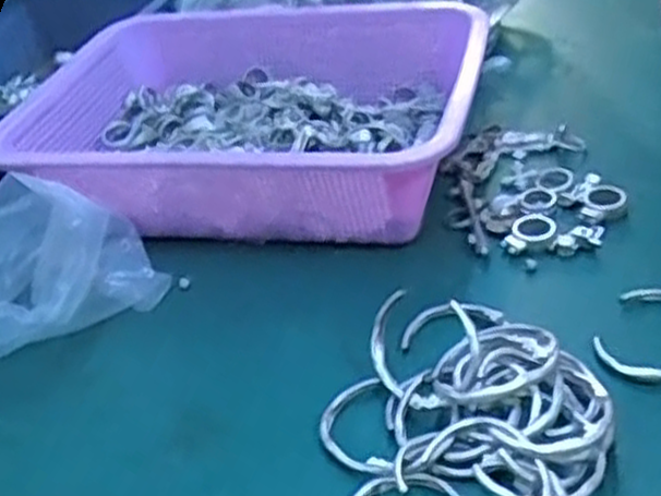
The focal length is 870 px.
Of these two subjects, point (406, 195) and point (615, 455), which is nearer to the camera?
point (615, 455)

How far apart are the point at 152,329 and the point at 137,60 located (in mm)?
270

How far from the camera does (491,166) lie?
593 mm

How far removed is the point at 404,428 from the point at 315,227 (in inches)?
6.58

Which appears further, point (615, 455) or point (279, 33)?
point (279, 33)

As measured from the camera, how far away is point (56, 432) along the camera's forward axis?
1.481 feet

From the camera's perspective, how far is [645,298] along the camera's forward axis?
18.16 inches

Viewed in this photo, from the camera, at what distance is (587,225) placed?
0.514m

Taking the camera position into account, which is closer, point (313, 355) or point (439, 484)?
point (439, 484)

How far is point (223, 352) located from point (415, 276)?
119 mm

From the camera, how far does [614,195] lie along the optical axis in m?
0.533

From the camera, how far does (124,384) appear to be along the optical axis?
48.0cm

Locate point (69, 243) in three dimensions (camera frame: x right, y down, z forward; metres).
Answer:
(-0.144, -0.002, 0.481)

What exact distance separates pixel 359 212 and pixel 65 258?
168 millimetres

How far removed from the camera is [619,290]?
0.470 m

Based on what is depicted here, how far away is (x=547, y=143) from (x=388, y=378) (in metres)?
0.250

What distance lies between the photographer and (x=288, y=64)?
0.677 metres

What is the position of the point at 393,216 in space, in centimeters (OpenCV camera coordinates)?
(3.7, -1.9, 51.0)

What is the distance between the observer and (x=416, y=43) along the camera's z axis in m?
0.644

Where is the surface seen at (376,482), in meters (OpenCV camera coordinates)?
(0.021, 0.105, 0.387)

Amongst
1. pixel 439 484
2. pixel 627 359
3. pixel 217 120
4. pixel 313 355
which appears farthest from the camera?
pixel 217 120

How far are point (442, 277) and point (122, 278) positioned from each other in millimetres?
190

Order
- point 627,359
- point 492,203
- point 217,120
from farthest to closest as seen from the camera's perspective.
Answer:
1. point 217,120
2. point 492,203
3. point 627,359
